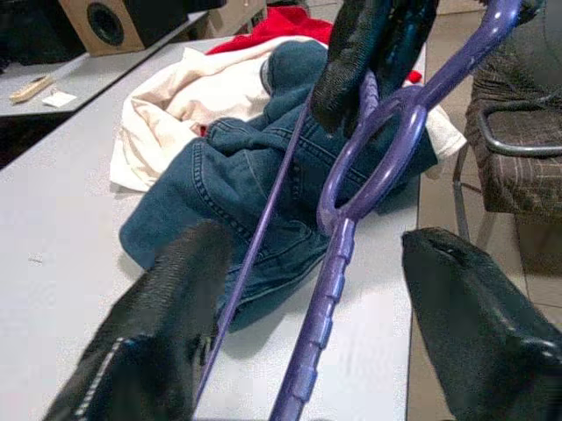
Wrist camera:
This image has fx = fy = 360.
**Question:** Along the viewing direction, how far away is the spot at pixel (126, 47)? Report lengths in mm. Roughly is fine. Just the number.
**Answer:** 953

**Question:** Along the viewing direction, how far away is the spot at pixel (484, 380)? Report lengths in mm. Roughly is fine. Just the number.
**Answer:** 64

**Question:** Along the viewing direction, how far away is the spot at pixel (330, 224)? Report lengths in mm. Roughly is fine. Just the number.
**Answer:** 100

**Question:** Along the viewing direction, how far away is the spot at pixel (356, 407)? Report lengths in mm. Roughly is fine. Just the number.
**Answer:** 238

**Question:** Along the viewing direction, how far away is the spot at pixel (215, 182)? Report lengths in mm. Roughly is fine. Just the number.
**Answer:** 314

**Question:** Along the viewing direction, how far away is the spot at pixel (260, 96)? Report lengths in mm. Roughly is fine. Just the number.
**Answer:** 469

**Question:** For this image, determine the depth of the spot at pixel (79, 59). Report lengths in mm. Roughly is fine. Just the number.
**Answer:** 1009

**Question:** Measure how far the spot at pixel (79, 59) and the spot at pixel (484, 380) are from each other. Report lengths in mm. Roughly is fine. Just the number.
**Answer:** 1227

